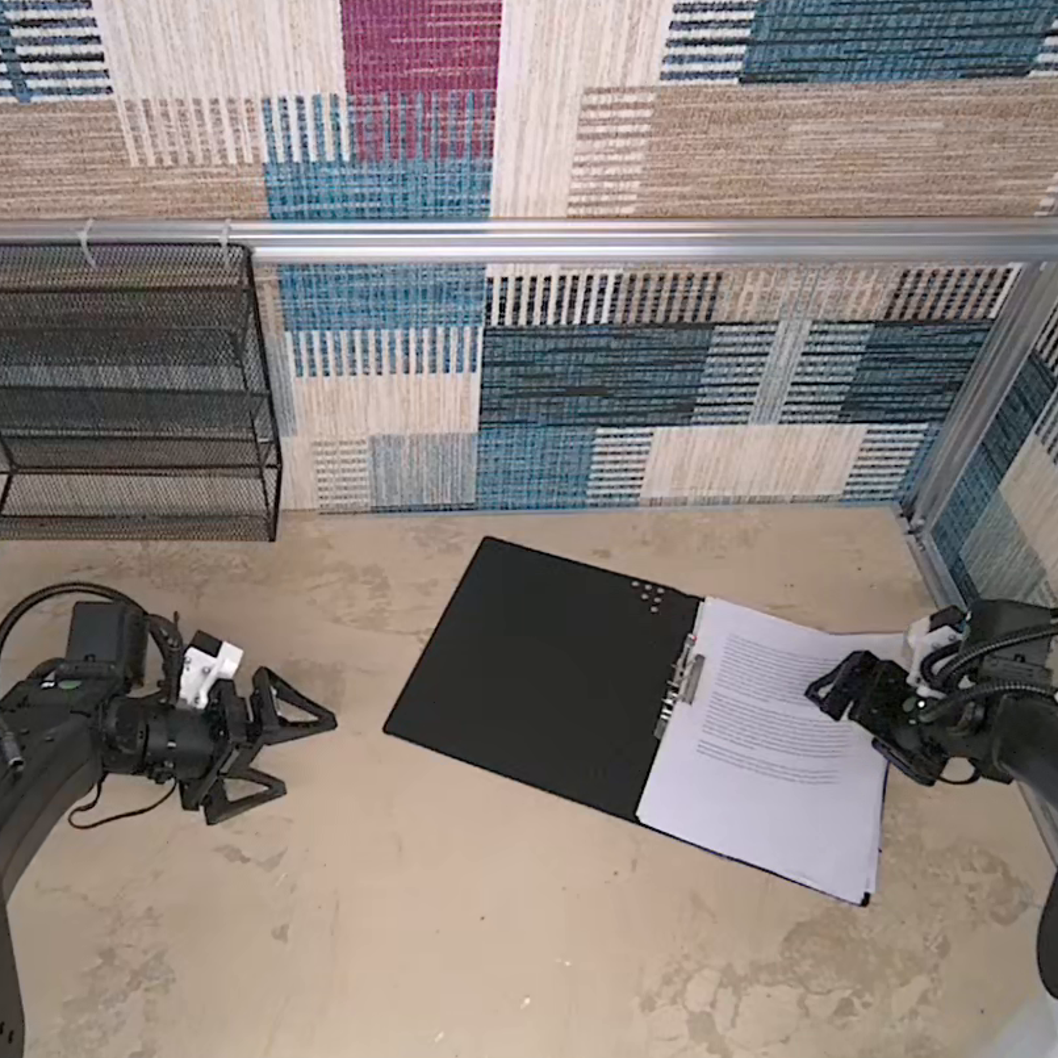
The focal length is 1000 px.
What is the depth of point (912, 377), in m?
1.13
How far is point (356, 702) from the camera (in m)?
1.06
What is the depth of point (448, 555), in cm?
120.0
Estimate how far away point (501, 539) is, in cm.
121.8
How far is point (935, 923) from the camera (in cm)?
90.7
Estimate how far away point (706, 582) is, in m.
1.16
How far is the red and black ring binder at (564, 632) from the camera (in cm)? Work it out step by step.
Physical size ≈ 28.6 cm
Edge pixels: (442, 594), (687, 671)
Size in pixels = √((687 - 442)² + (671 - 594)²) = 257 px
Depth = focal length × physical size / size in pixels = 1000 × 28.6 / 257 = 111.3 cm
